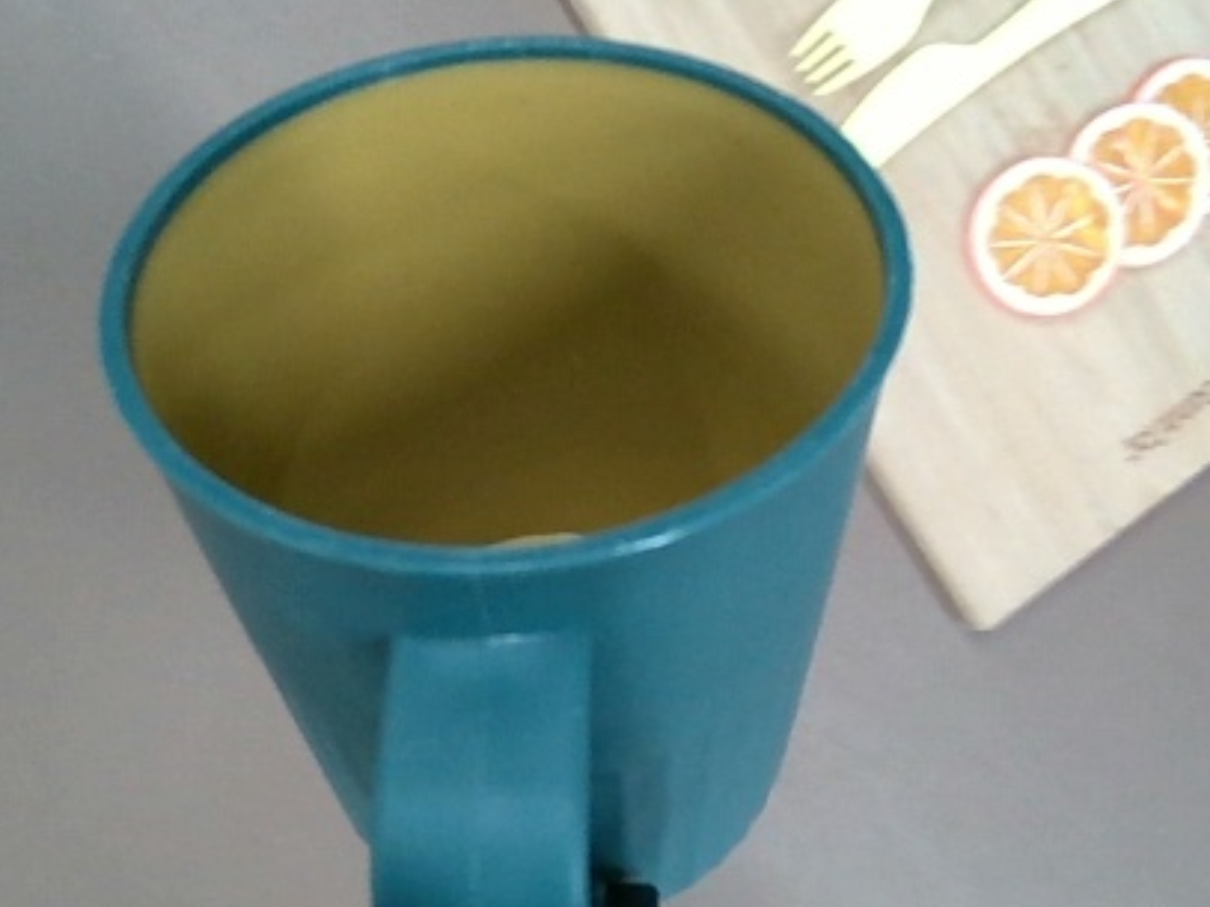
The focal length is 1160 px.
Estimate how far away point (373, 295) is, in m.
0.157
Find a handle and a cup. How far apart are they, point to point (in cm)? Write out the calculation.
Handle: at (483, 783), depth ≈ 10.0 cm
Cup: at (500, 337), depth ≈ 16.8 cm
Gap across the image ≈ 5.2 cm
Depth gap = 16.8 − 10.0 = 6.8 cm
Total distance = √(gap across the image² + depth gap²) = √(5.2² + 6.8²) = 8.6 cm
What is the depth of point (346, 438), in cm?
16.8
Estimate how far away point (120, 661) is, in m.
0.391
